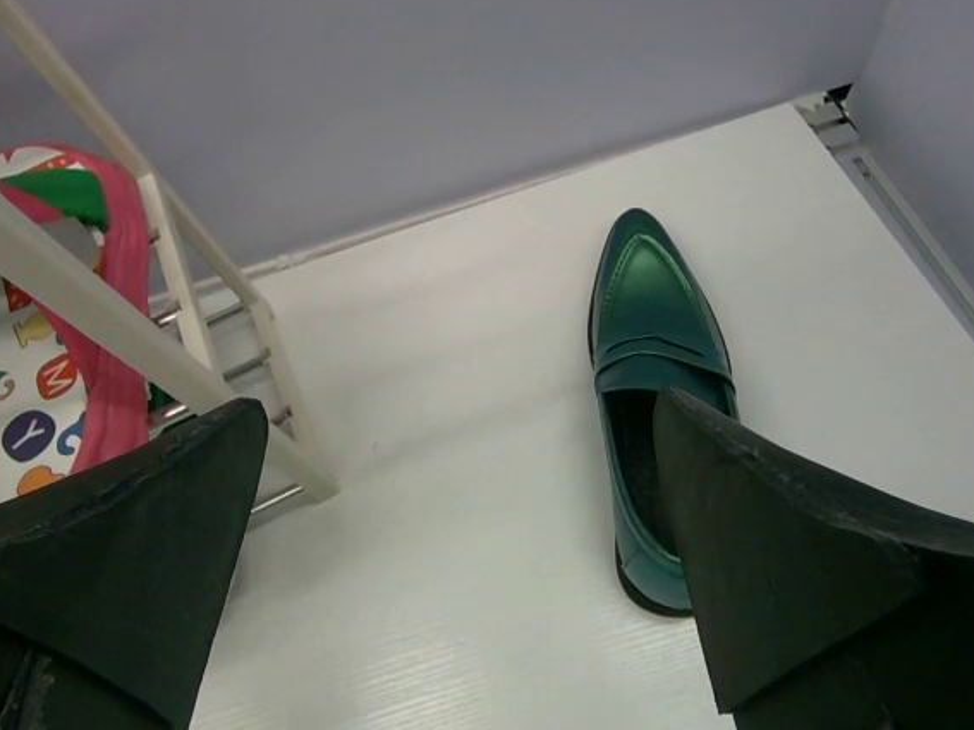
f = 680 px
- Operator check: the glossy dark teal dress shoe left or right of TCP?
(A) left
(B) right
- B
- Is the glossy dark teal dress shoe beyond where the jaws end up after a 40 cm advance along their pointing direction?
(A) No
(B) Yes
- A
